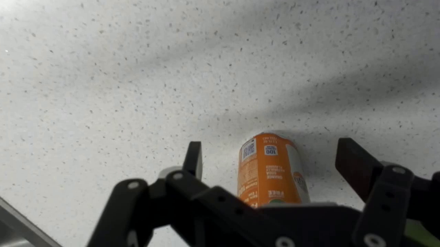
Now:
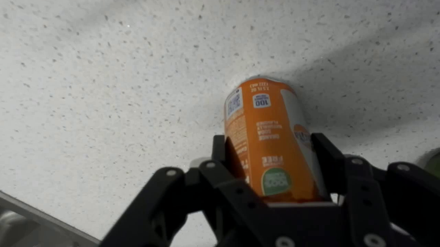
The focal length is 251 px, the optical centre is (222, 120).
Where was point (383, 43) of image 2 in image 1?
[364, 119]
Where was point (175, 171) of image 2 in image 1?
on the gripper
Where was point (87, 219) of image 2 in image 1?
out of view
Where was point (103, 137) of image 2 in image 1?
[136, 174]
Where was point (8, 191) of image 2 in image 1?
[32, 217]
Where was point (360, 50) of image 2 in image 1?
[348, 122]
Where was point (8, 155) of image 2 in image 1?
[47, 184]
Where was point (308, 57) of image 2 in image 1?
[309, 124]
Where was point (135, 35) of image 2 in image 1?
[183, 98]
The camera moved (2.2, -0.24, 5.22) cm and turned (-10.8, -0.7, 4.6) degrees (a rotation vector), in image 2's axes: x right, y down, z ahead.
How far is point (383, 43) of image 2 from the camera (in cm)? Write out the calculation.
In image 1: (364, 119)
Lens distortion: small
With the camera's turn undone = (364, 119) rotated by (10.8, 0.7, -4.6) degrees = (369, 59)
Disparity in y = 59 - 43 = 16 px
Pixels from centre = 59 - 120 = -61 px
Depth = (focal length × move down - pixels from centre × move ahead) / disparity = (251 × (-0.24) - (-61) × 5.22) / 16 = (-60.24 - (-318.42)) / 16 = 258.18 / 16 = 16.1 cm
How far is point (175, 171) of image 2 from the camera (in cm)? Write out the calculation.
In image 1: it moves with the camera, so can't triangulate
Depth by eye ≈ 11.7 cm
